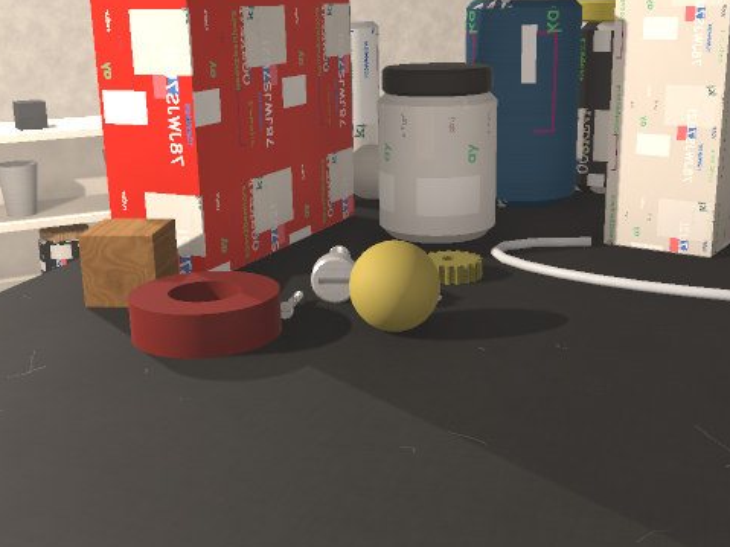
Q1. Note to self: check how much farther the surface at column 602, row 72 is from the camera than the surface at column 672, row 328. Answer in meters.
A1. 0.259

Q2. What distance is the jar at pixel column 531, row 81 from the camera at? Answer in meters.
A2. 0.638

Q3. Camera-wise, the surface at column 256, row 310 or the surface at column 217, row 425, which is closer?
A3. surface at column 217, row 425

Q4. From where this photo was taken, how far away is the surface at column 671, row 407? Answer in meters.
A4. 0.342

Q5. How far into the scene is the surface at column 459, row 214, counting from the camera? Answer in meters.
A5. 0.568

Q6. camera to the surface at column 102, row 386 distance pls
Answer in meters.
A6. 0.373

Q7. what is distance between the jar at pixel column 531, row 81 and the surface at column 602, row 72
Answer in meters.
A7. 0.074

